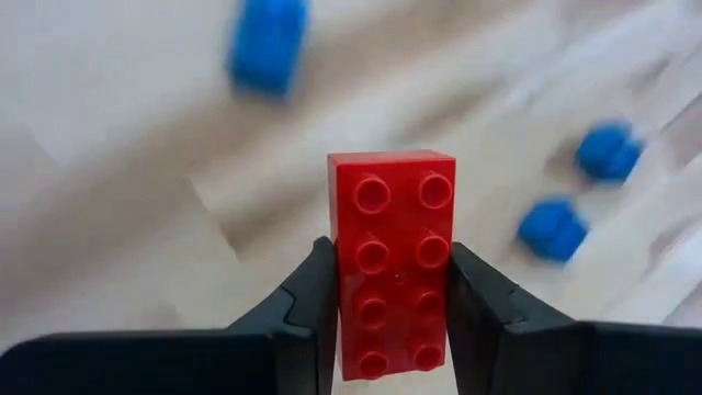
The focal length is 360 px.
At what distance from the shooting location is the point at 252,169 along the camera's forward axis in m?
0.197

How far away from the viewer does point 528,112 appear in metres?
0.258

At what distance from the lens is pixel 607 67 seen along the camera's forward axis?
0.938 ft

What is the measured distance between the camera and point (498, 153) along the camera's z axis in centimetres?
24.9

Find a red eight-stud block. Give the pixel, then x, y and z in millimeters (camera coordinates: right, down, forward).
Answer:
[392,263], at (10, 16, 92)

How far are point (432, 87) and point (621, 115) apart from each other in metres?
0.177

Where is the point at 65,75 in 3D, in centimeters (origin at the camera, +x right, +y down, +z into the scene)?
(-14.1, -6.1, 17.1)

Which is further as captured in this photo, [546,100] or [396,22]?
[546,100]

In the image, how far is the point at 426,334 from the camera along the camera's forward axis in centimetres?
9.7

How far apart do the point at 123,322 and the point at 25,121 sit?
0.348 feet

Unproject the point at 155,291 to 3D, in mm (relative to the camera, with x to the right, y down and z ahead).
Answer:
(-101, 46, 180)

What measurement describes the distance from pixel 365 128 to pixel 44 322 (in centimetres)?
19.1

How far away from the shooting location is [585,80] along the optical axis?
0.911ft

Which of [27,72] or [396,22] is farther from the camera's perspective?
[396,22]

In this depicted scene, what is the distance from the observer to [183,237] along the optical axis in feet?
0.608

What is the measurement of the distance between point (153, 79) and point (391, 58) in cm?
13.8

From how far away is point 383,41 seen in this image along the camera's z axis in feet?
0.736
